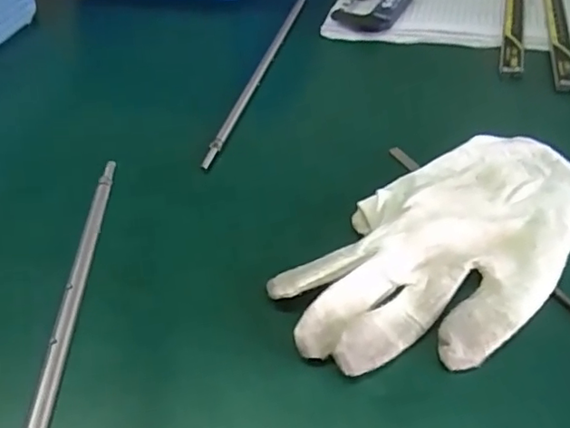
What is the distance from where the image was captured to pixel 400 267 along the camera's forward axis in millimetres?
284

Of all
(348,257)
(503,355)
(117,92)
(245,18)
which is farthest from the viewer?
(117,92)

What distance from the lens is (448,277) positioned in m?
0.275

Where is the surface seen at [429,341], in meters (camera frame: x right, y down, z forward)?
(0.065, 0.057, 0.260)

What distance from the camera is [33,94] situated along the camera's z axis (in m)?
0.596

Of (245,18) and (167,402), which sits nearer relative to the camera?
(167,402)

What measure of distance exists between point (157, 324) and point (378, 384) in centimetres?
11.1

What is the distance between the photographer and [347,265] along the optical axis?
0.283 m

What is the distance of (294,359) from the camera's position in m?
0.263

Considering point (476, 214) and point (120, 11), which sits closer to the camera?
point (476, 214)

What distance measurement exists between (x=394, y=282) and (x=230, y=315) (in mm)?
81

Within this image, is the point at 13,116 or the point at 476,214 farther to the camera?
the point at 13,116

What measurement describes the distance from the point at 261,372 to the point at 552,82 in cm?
29.6

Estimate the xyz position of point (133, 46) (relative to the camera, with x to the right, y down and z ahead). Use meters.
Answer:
(-0.148, -0.164, 0.567)

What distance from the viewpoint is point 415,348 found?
258mm

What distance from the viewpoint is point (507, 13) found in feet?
1.558

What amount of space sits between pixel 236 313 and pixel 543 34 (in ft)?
1.123

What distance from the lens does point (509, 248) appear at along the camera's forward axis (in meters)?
0.289

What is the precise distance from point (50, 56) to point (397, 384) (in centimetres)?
48.6

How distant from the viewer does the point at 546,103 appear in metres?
0.406

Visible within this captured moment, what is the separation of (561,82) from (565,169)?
0.108 metres

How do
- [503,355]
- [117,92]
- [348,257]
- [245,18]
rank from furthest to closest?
[117,92] → [245,18] → [348,257] → [503,355]

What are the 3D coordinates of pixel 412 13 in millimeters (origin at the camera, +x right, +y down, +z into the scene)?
(110, -173, 497)
